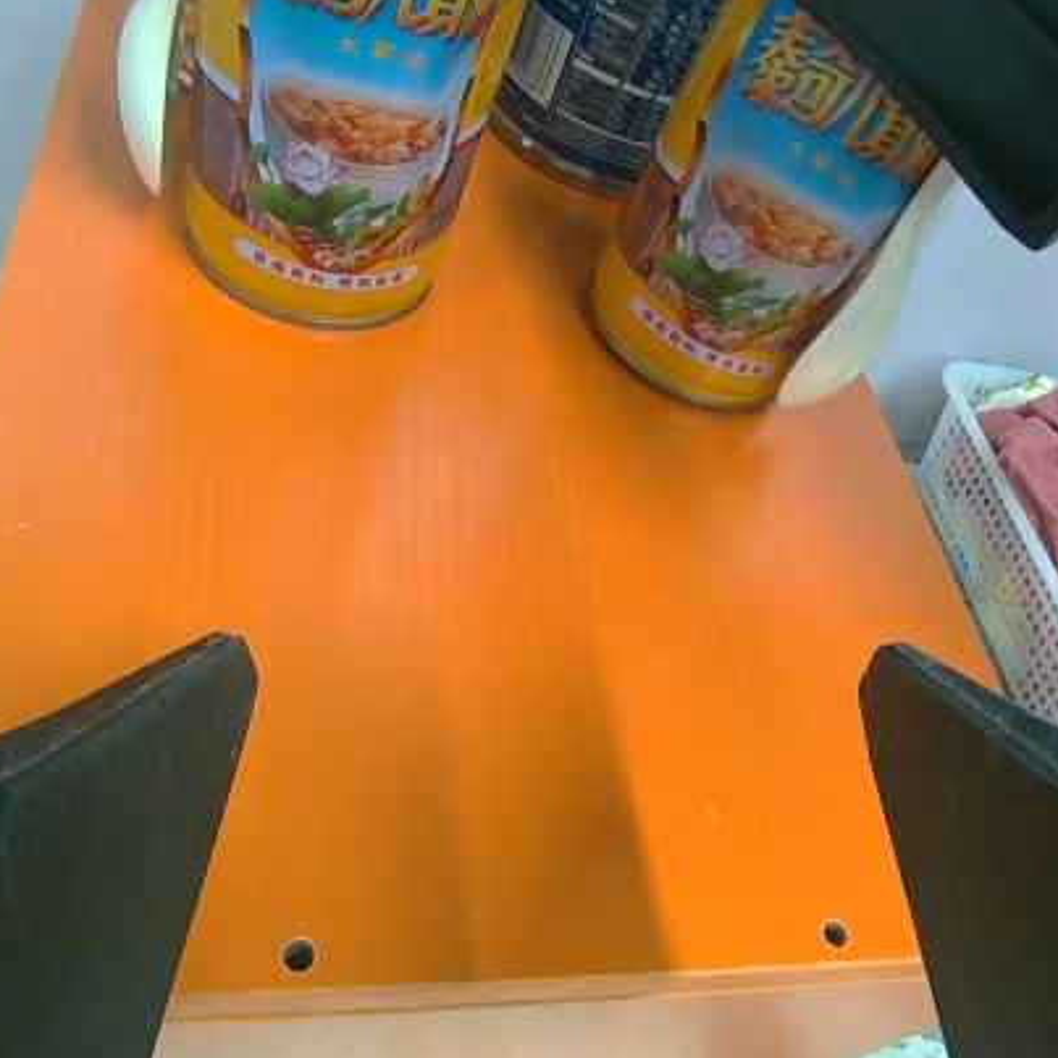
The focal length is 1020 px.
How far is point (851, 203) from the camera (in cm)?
22.5
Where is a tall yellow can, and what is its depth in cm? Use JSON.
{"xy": [788, 164], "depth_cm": 22.2}
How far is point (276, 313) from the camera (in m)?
0.240
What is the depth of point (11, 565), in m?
0.182
